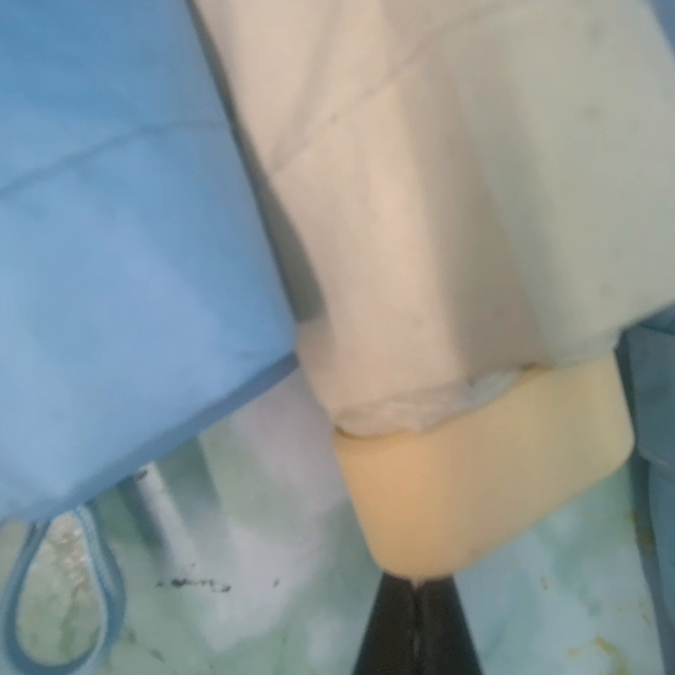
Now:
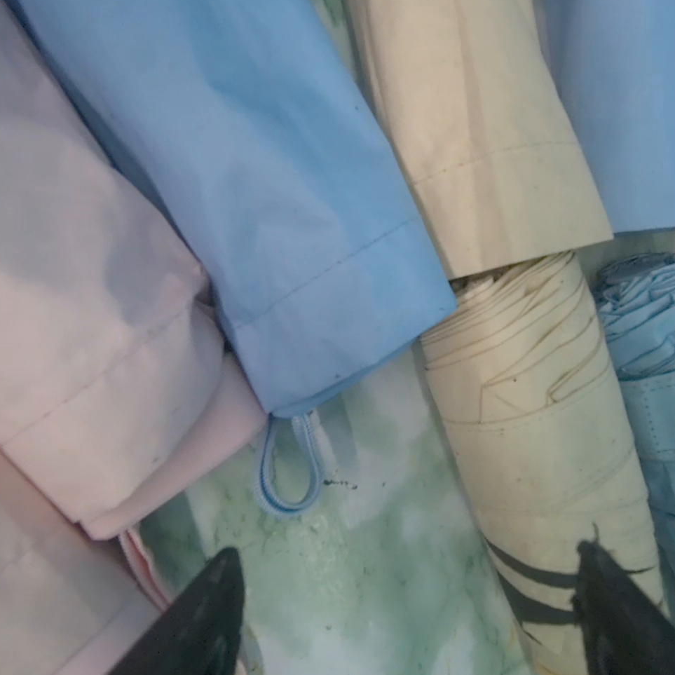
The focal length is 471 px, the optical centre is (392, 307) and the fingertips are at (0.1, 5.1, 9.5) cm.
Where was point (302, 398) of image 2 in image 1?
[34, 502]
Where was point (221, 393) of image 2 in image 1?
out of view
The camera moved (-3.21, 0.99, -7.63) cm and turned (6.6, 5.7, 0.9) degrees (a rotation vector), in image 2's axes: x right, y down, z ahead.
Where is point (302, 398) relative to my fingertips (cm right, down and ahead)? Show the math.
Match in image 1: (34, 502)
Lens distortion: small
With the camera's turn undone = (34, 502) rotated by (-6.6, -5.7, -0.9) degrees = (-68, 598)
Disparity in x = -68 − 302 = -370 px
Pixels from centre = -68 − 392 = -460 px
Depth = (focal length × move right − pixels from centre × move ahead) ÷ disparity = (471 × (-3.21) − (-460) × (-7.63)) ÷ (-370) = (-1511.91 − 3509.8) ÷ (-370) = -5021.71 ÷ (-370) = 13.6 cm
Right of the camera = (x − centre x) × depth ÷ focal length = (302 − 392) × 13.6 ÷ 471 = -2.6 cm
Down from the camera = (y − centre y) × depth ÷ focal length = (398 − 307) × 13.6 ÷ 471 = 2.6 cm
Offset = (right, down, depth) − fingertips = (-2.6, 2.6, 13.6) − (0.1, 5.1, 9.5) = (-2.7, -2.5, 4.1) cm
Is that point where the fingertips would close? no
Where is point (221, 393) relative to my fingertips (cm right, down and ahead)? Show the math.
Match in image 1: out of view, so can't triangulate
Depth by eye ≈ 13.1 cm
Right of the camera ≈ -4.8 cm
Down from the camera ≈ 2.2 cm
Offset = (right, down, depth) − fingertips = (-4.8, 2.2, 13.1) − (0.1, 5.1, 9.5) = (-4.9, -2.9, 3.6) cm
Is that point where the fingertips would close? no
